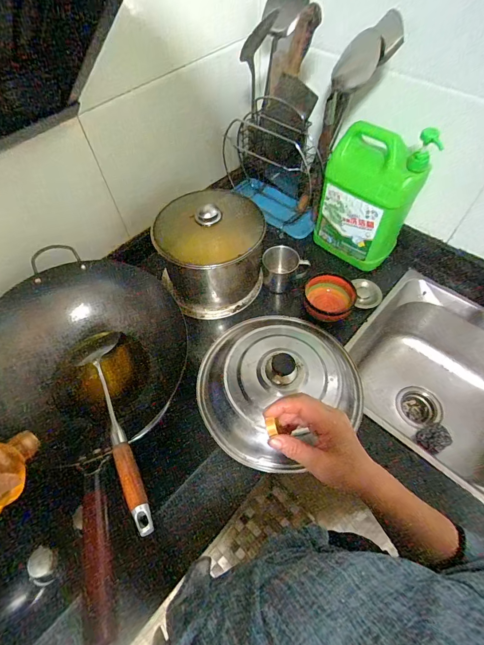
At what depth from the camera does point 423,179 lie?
678mm

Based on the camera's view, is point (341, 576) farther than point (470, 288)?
No

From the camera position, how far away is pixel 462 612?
23.4cm

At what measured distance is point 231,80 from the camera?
0.771 metres

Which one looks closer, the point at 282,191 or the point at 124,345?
the point at 124,345

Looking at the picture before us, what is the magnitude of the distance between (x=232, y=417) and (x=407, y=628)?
0.388 metres

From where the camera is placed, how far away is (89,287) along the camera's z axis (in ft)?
2.158

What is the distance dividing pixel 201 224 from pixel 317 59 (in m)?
0.468

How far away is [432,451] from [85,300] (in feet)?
2.662

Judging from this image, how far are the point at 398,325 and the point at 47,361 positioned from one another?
835mm

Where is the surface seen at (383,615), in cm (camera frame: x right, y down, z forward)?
(10.6, 22.0, 25.1)

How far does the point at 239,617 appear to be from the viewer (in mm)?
298

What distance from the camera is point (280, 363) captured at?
609 mm

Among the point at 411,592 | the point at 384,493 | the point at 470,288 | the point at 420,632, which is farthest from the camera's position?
the point at 470,288

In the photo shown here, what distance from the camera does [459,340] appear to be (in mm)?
807

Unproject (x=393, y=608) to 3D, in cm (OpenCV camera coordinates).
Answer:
(11.6, 21.8, 25.6)

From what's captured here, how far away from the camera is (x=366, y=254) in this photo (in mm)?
772

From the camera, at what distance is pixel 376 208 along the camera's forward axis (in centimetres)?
68.7

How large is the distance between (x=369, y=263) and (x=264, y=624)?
0.702m

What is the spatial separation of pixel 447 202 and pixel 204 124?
66.4cm

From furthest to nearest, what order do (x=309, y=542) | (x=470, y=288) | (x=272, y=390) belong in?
(x=470, y=288), (x=272, y=390), (x=309, y=542)

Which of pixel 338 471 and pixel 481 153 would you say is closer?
pixel 338 471

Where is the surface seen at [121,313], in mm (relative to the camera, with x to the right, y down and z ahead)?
(-239, -17, 668)
